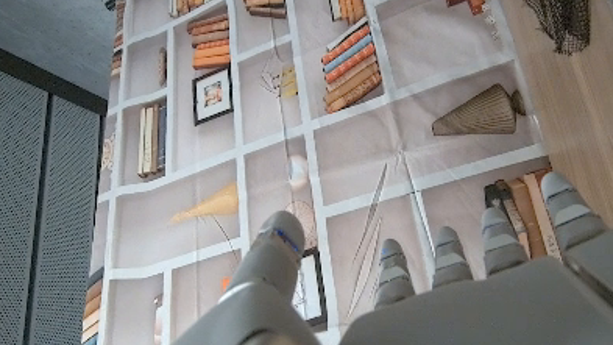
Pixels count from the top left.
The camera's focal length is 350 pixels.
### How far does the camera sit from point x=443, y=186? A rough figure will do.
19 inches

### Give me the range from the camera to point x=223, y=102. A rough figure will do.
29 inches

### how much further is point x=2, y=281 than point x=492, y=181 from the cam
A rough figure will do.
31 inches

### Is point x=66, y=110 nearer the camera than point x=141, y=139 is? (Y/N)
N

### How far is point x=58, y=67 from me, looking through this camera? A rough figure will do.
61 inches

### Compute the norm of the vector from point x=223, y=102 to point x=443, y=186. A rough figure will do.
18 inches

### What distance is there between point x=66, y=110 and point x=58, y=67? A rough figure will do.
6 inches

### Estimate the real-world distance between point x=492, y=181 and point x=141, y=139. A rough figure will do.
28 inches

